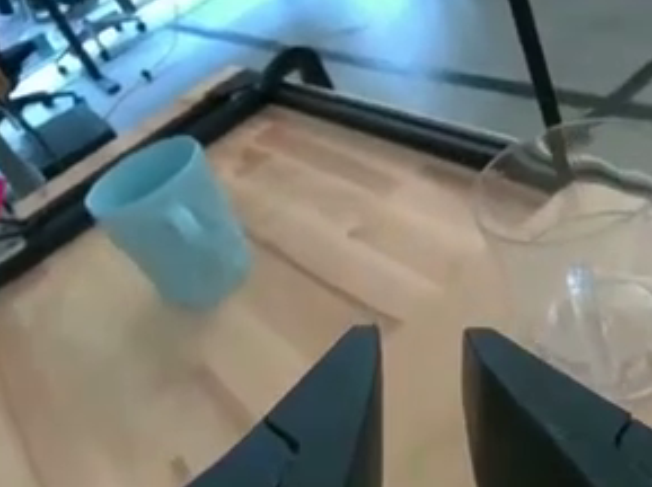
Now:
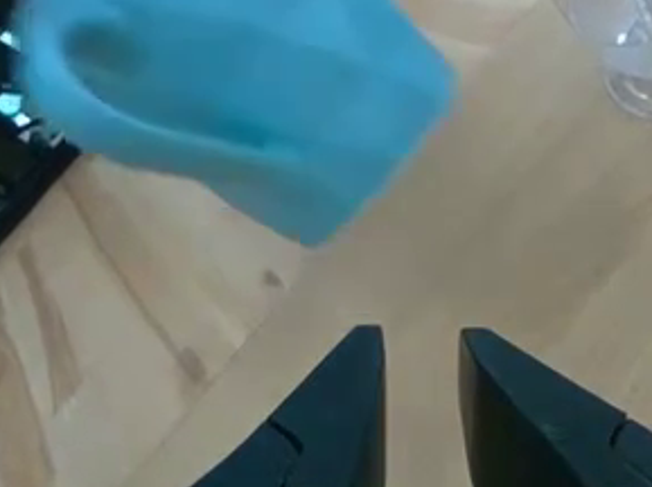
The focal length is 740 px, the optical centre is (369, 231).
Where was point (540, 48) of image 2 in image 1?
[482, 299]
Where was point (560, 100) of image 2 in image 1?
hidden
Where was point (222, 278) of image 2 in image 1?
[128, 454]
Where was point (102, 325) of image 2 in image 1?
out of view
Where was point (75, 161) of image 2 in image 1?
out of view
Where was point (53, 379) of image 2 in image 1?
out of view
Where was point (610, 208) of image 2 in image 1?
hidden
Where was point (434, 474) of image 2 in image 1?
out of view
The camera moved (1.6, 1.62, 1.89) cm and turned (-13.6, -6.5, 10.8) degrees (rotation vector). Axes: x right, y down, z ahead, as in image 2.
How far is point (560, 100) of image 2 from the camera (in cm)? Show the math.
Match in image 1: hidden, so can't triangulate
Depth ~ 30.1 cm
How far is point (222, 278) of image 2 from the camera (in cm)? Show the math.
Match in image 1: (128, 454)
Lens distortion: small
Corrected for the turn = (128, 454) rotated by (13.6, 6.5, -10.8) degrees = (253, 300)
Parallax in x = 253 - 222 = 31 px
Pixels from centre = 253 - 369 = -116 px
Depth = (focal length * move right - pixels from centre * move ahead) / parallax = (740 * 1.6 - (-116) * 1.89) / 31 = (1184 - (-219.24)) / 31 = 1403.24 / 31 = 45.3 cm
